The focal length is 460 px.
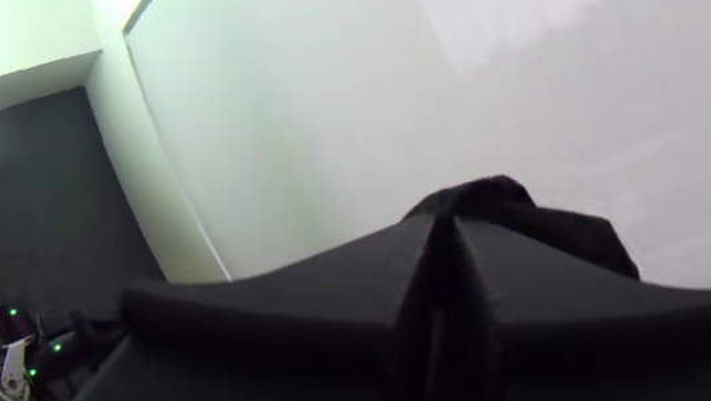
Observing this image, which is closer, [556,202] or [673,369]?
[673,369]

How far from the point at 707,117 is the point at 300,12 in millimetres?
726

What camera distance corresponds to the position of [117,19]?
1285mm

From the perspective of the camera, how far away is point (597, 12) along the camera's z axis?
516mm

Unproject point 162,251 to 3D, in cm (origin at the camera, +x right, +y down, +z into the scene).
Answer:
(-76.4, 22.9, 168.8)

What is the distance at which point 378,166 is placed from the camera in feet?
2.79

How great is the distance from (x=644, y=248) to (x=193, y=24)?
3.568 feet

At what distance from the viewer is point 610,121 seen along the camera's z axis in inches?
22.38

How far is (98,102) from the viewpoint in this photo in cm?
160.5

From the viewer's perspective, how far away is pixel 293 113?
3.046ft

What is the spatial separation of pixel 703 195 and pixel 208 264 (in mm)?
1370

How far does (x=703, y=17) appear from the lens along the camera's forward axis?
0.43 meters

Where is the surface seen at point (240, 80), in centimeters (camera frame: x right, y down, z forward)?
(-26.8, -26.0, 99.3)

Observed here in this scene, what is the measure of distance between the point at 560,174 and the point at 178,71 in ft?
3.23

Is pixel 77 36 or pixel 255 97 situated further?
pixel 77 36

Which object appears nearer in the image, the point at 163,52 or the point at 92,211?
the point at 163,52

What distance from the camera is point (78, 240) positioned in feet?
5.07
